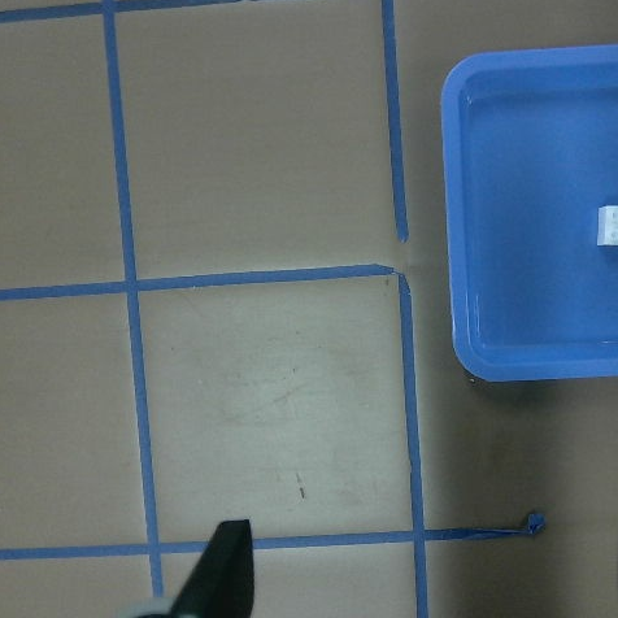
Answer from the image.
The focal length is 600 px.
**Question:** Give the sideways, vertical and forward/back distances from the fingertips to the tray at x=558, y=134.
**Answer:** 12.6 centimetres right, 16.5 centimetres up and 37.4 centimetres forward.

